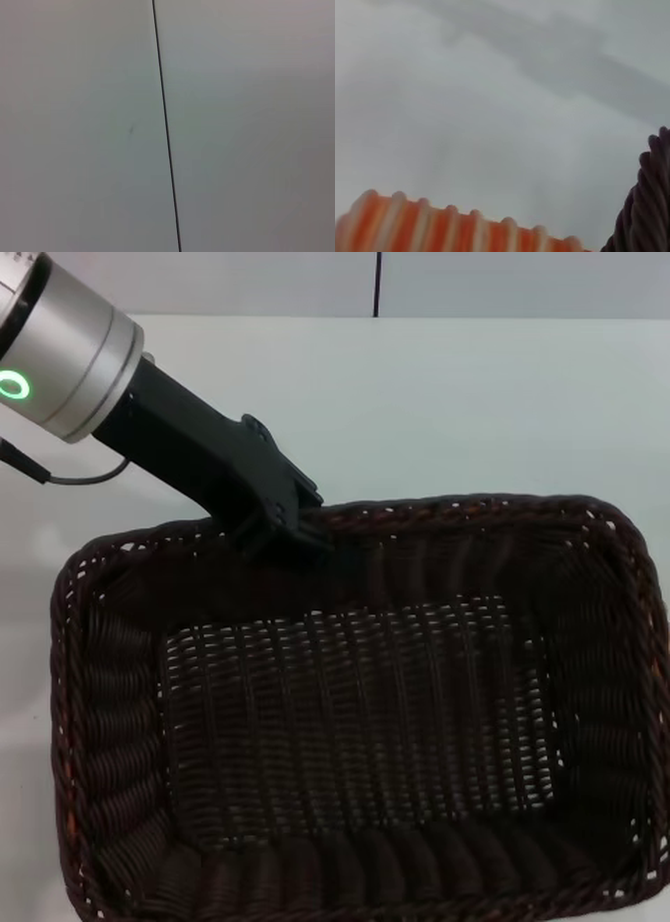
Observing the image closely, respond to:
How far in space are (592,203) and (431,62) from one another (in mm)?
143

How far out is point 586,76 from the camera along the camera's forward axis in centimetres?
55.6

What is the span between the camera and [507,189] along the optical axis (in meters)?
0.45

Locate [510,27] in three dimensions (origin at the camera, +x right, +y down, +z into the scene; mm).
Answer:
(5, -71, 570)

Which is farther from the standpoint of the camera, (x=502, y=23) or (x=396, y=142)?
(x=502, y=23)

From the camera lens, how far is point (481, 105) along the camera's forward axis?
49.9cm

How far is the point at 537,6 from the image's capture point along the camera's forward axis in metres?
0.60

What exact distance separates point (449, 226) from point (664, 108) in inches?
9.65

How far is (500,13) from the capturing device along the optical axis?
1.896 feet

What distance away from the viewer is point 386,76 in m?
0.49

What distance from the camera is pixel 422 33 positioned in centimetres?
53.4

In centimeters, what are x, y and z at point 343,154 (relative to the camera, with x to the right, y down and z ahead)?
(-9.0, 1.6, 43.2)

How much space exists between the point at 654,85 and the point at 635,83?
0.60 inches

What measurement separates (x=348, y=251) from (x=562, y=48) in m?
0.27

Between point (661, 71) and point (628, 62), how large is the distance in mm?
26

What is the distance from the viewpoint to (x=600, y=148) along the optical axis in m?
0.51

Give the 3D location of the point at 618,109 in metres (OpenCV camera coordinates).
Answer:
(0.080, -0.011, 0.540)

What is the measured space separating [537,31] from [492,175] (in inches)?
6.23

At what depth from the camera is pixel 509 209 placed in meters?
0.44
